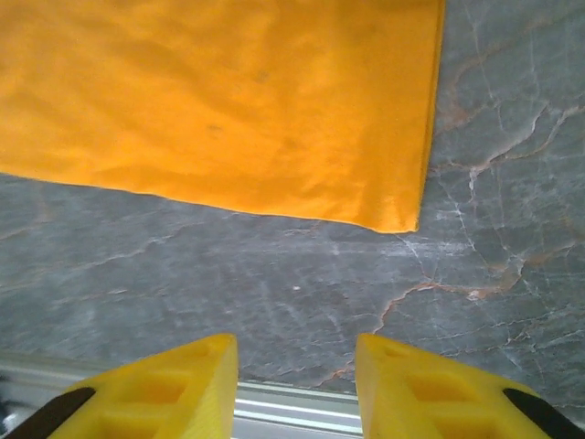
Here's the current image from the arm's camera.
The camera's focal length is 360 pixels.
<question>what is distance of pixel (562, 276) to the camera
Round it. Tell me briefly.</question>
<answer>Pixel (562, 276) has a depth from the camera of 17 cm.</answer>
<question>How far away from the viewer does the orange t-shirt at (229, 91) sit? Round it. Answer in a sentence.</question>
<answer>The image puts the orange t-shirt at (229, 91) at a depth of 18 cm.</answer>
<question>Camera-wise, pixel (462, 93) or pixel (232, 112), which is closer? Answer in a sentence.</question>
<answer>Weighing pixel (462, 93) against pixel (232, 112) for camera distance, the nearer is pixel (462, 93).</answer>
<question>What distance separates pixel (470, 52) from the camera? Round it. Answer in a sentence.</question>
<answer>From the viewpoint of this photo, pixel (470, 52) is 15 cm away.</answer>
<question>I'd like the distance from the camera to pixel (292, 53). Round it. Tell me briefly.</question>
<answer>The z-distance from the camera to pixel (292, 53) is 17 cm.</answer>
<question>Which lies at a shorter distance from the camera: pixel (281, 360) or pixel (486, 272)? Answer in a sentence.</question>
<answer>Comparing how far pixel (281, 360) and pixel (486, 272) are from the camera, the nearer is pixel (486, 272).</answer>
